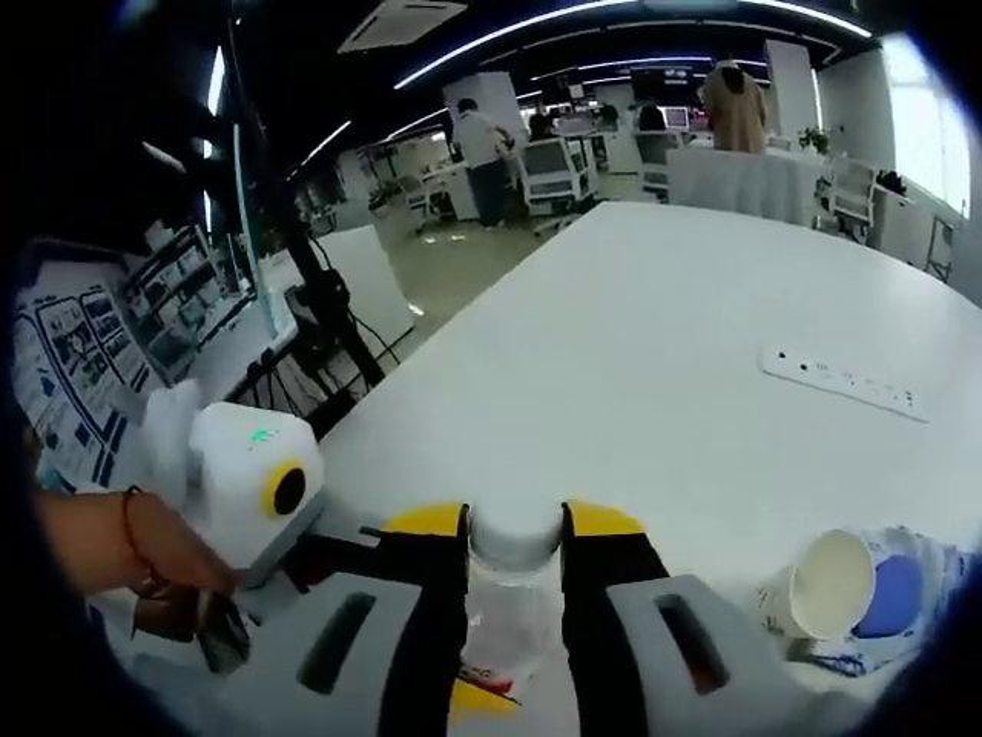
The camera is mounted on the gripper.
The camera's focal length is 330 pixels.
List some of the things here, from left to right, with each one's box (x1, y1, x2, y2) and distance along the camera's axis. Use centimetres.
1. office chair: [397, 175, 431, 233], 426.8 cm
2. office chair: [519, 138, 597, 235], 232.9 cm
3. office chair: [635, 131, 683, 203], 194.3 cm
4. computer monitor: [660, 106, 690, 131], 205.3 cm

